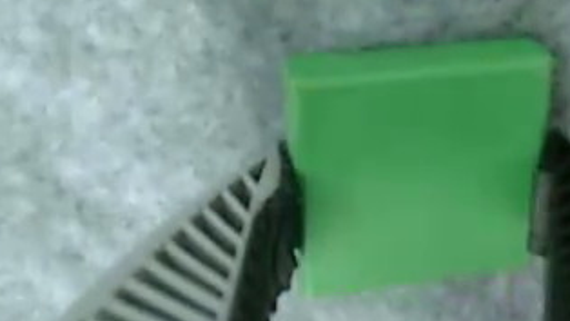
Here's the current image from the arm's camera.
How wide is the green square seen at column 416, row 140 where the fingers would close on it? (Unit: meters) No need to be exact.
Around 0.03 meters
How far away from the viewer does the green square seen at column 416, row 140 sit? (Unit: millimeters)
Around 112 millimeters
